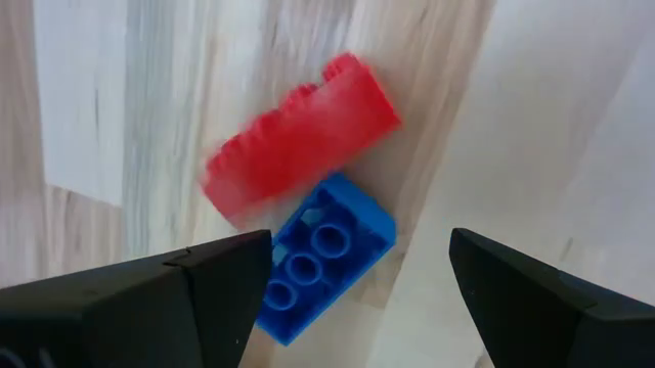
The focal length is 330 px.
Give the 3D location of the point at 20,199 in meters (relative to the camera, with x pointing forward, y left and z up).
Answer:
(0.175, 0.165, -0.007)

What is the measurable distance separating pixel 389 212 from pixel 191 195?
91 millimetres

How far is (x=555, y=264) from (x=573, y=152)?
0.045m

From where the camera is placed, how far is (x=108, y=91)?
148mm

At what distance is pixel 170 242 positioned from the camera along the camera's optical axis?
0.538 ft

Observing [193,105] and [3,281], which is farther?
[3,281]

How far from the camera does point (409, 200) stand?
13.6 centimetres

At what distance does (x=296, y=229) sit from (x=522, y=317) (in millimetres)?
76

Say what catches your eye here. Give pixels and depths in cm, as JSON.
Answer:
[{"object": "blue block", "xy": [322, 257], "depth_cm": 12.0}, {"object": "red block", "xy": [302, 138], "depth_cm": 10.7}]

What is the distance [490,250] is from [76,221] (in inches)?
7.67

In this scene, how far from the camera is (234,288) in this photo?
0.077 meters

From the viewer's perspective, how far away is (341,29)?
123 millimetres

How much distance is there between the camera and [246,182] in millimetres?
115

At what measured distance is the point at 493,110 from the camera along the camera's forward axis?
121 mm

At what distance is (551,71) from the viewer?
11.4cm

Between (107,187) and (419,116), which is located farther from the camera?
(107,187)

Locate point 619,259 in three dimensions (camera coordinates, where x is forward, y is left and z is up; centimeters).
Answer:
(12.6, -11.1, -2.8)

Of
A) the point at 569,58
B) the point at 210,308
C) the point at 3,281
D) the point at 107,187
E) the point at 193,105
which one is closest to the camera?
the point at 210,308
